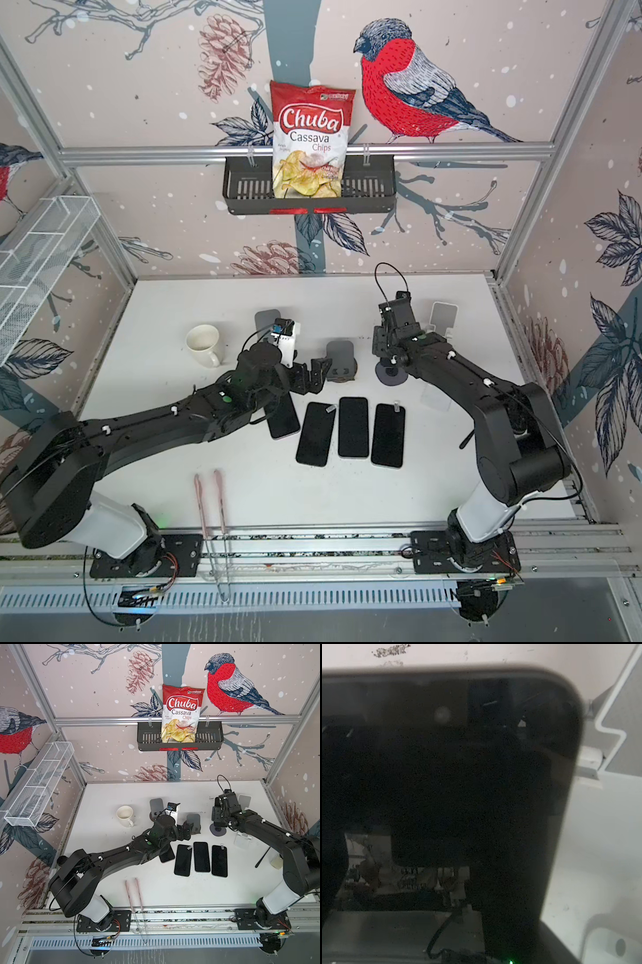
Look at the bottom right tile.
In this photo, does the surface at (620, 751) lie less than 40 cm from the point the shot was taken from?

yes

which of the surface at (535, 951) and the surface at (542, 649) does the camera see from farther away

the surface at (542, 649)

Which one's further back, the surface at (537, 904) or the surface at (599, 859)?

the surface at (599, 859)

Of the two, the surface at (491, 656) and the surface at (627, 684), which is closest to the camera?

the surface at (627, 684)

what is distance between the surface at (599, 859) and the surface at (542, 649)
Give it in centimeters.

15.8 cm

